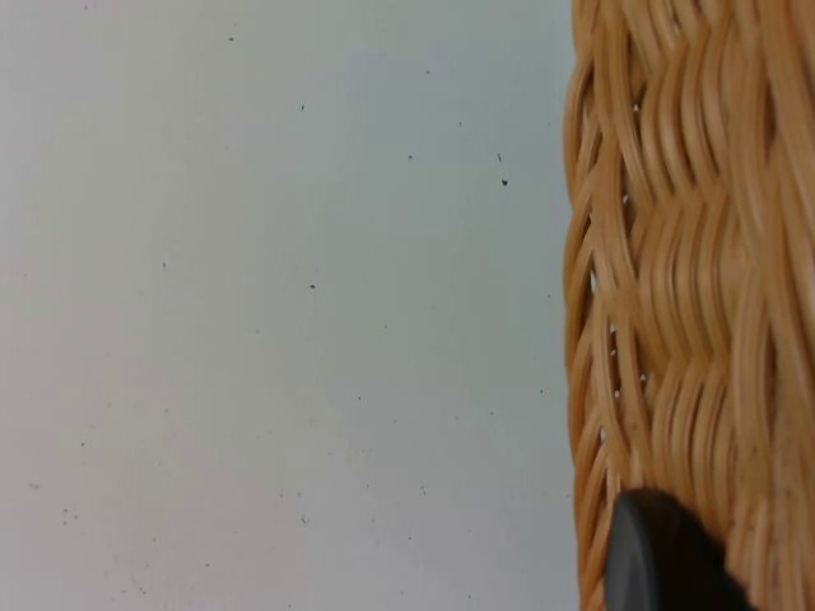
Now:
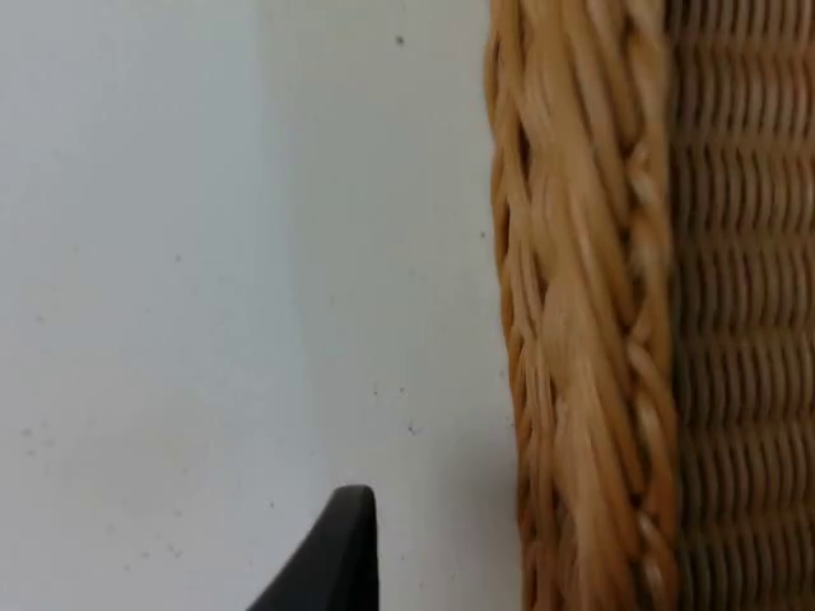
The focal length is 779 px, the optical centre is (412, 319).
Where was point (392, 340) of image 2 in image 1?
[294, 462]
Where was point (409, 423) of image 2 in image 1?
[301, 515]
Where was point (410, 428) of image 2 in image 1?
[302, 519]
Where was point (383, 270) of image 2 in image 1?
[291, 419]
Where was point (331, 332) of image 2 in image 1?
[255, 457]
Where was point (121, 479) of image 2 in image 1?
[119, 542]
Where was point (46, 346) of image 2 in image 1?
[84, 461]
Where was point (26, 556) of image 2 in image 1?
[60, 586]
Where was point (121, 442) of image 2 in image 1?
[121, 520]
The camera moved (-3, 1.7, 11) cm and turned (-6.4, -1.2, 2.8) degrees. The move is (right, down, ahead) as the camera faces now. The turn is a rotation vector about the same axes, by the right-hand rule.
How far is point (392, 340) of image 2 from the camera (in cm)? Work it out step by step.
In image 1: (294, 462)
Lens distortion: small
Corrected for the turn = (294, 462) rotated by (6.4, 1.2, -2.8) degrees = (317, 378)
Parallax in x = 317 - 392 = -75 px
Pixels from centre = 317 - 412 = -95 px
Depth = (focal length * move right - pixels from centre * move ahead) / parallax = (779 * (-3) - (-95) * 11) / (-75) = (-2337 - (-1045)) / (-75) = -1292 / (-75) = 17.2 cm
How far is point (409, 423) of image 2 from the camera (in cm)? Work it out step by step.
In image 1: (301, 515)
Lens distortion: small
Corrected for the turn = (301, 515) rotated by (6.4, 1.2, -2.8) degrees = (327, 429)
Parallax in x = 327 - 409 = -82 px
Pixels from centre = 327 - 412 = -85 px
Depth = (focal length * move right - pixels from centre * move ahead) / parallax = (779 * (-3) - (-85) * 11) / (-82) = (-2337 - (-935)) / (-82) = -1402 / (-82) = 17.1 cm
